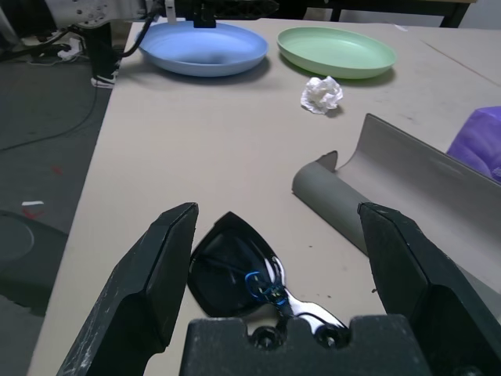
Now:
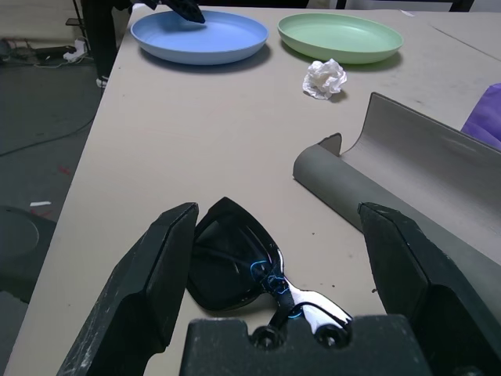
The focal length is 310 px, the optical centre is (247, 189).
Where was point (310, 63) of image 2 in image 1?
[308, 78]
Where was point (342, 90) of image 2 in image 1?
[338, 106]
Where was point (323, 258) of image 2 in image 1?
[320, 270]
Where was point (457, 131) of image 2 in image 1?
[443, 154]
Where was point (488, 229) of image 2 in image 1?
[471, 245]
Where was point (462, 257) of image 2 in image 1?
hidden
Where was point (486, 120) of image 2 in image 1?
[471, 141]
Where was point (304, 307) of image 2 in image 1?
[304, 317]
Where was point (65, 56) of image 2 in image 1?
[59, 53]
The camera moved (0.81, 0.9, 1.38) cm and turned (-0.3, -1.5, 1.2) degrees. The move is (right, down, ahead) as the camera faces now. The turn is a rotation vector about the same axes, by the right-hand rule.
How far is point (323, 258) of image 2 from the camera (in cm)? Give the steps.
Same point in image 1: (320, 270)
Lens distortion: small
With the camera's turn undone = (320, 270) rotated by (0.3, 1.5, -1.2) degrees = (330, 267)
Parallax in y = 267 - 258 = 9 px, too small to triangulate
Estimated depth: about 19.2 cm
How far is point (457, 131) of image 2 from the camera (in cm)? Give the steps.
Same point in image 1: (443, 154)
Lens distortion: small
With the camera's turn undone = (443, 154) rotated by (0.3, 1.5, -1.2) degrees = (454, 147)
Parallax in y = 147 - 131 = 16 px
Pixels from centre = 147 - 189 = -42 px
Depth = (focal length * move down - pixels from centre * move ahead) / parallax = (310 * 0.9 - (-42) * 1.38) / 16 = (279 - (-57.96)) / 16 = 336.96 / 16 = 21.1 cm
